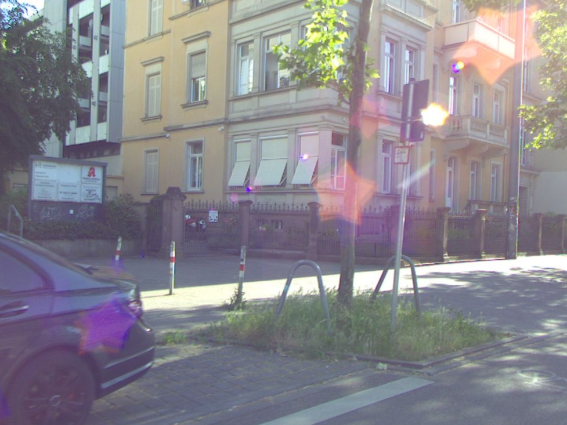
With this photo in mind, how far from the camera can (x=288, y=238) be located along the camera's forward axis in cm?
2231

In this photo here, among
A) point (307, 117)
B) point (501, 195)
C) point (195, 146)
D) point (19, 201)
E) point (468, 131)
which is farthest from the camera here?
point (501, 195)

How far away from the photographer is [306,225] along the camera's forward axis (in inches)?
860

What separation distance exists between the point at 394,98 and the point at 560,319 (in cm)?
1539

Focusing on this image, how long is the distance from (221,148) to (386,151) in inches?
266

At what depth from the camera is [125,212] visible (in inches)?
670

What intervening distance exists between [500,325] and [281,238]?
13949 millimetres

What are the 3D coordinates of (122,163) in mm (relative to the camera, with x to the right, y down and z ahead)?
(-9074, -2642, 31444)

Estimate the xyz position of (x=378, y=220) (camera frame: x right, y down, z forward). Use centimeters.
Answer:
(360, 30, 2345)

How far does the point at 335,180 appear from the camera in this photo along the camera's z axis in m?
22.3

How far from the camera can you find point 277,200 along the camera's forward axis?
75.2ft

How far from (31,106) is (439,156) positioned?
1859 centimetres

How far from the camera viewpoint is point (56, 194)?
1576 cm

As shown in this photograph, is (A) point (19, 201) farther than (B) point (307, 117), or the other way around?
(B) point (307, 117)

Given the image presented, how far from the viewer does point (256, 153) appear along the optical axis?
23692mm

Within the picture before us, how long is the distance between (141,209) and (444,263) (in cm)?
957

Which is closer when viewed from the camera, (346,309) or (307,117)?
(346,309)

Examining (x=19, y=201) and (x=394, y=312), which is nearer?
(x=394, y=312)

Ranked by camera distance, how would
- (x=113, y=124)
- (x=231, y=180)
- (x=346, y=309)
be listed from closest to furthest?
(x=346, y=309), (x=231, y=180), (x=113, y=124)

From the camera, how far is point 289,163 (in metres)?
22.7

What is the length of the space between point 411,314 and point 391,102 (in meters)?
16.9

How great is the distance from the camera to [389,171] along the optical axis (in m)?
24.9

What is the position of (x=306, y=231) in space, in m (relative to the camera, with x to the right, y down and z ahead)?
(0.78, 0.66, 21.51)
